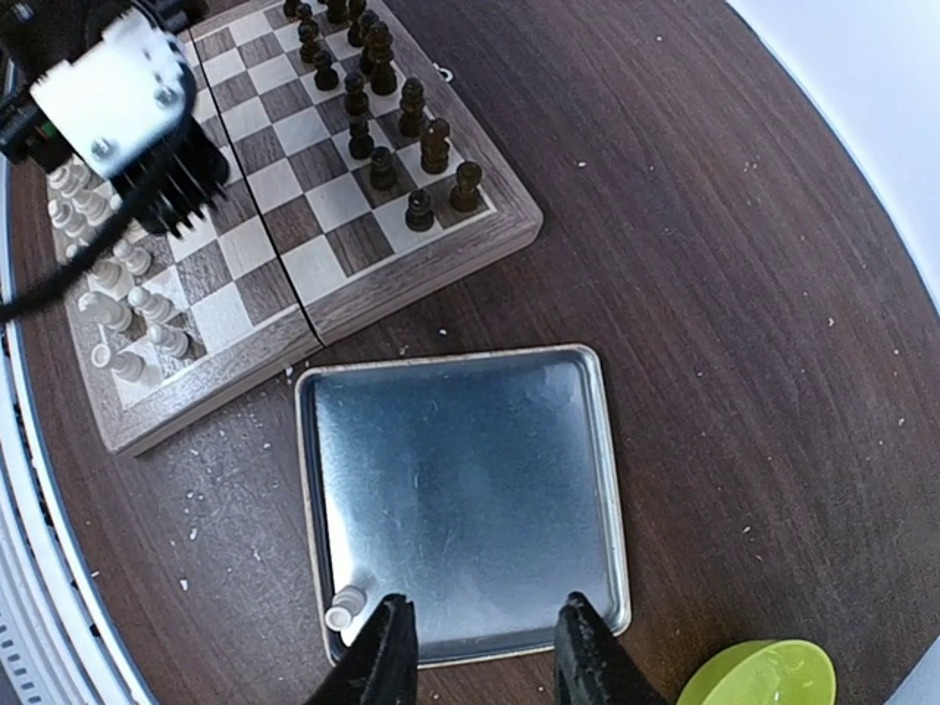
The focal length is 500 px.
**Question:** Exercise: find the lateral displacement from the fingertips to the metal tray at <458, 476>. Don't use digits.
**Answer:** Twelve millimetres to the left

**Question:** Gripper fingertips — closer to the lime-green bowl at <755, 671> or the small pawn at <168, 338>?
**Answer:** The small pawn

**Question:** Are my finger tips less than 500 millimetres off from the board at <309, 256>? Return a boolean.
**Answer:** True

**Question:** Tell me the along-axis distance from the gripper's tips to the metal tray at <458, 476>. Don't use digits.
**Answer:** One hundred fifty-three millimetres

